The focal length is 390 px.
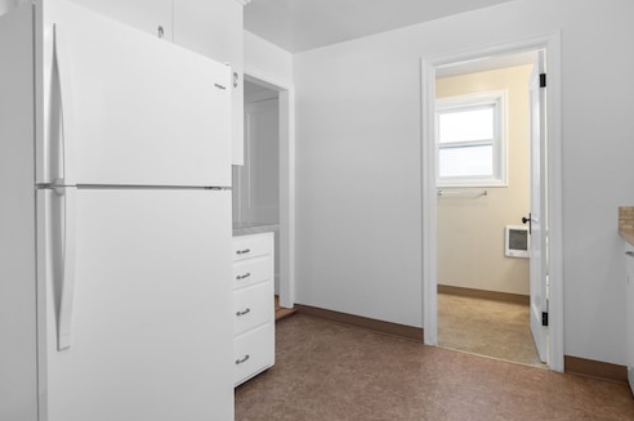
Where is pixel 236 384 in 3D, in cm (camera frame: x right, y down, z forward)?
(-45, 97, 224)

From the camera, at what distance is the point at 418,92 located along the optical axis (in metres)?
2.97

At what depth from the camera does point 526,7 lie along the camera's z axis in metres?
2.53

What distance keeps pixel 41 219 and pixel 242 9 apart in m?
2.11

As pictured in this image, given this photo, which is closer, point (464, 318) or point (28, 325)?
point (28, 325)

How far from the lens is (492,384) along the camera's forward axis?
2330mm

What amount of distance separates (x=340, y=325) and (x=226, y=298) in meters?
1.78

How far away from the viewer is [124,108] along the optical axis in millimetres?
1335

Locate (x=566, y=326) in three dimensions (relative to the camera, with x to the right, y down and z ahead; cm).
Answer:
(155, 72, 247)

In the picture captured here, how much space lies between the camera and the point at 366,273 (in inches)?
128

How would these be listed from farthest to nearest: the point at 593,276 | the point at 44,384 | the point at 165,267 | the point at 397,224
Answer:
the point at 397,224 > the point at 593,276 > the point at 165,267 > the point at 44,384

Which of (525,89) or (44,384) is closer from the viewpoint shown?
(44,384)

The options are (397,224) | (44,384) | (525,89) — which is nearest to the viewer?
(44,384)

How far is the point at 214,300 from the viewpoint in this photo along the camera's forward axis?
1.73 m

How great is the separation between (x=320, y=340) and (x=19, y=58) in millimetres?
2515

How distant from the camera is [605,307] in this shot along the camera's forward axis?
237cm

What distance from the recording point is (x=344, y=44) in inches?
130

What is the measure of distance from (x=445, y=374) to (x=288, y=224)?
1.79 m

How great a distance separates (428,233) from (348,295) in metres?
0.89

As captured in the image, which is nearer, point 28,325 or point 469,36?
point 28,325

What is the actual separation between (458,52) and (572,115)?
88 cm

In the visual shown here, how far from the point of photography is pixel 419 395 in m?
2.20

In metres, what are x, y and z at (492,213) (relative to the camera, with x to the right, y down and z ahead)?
(1.86, 0.02, 4.16)
